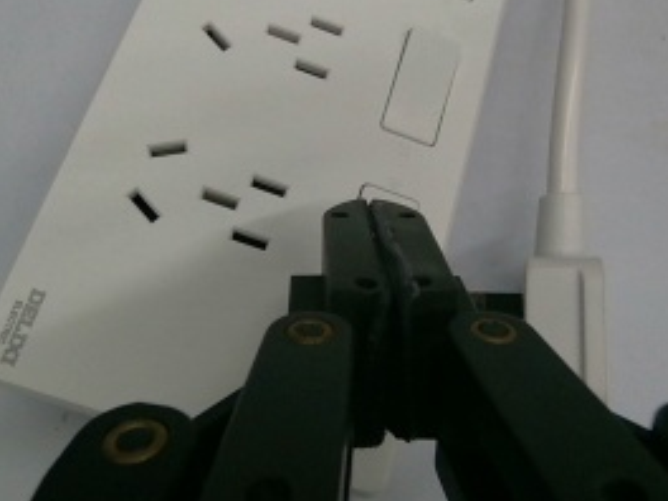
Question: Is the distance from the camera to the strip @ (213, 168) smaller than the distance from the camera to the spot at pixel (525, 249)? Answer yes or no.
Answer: Yes.

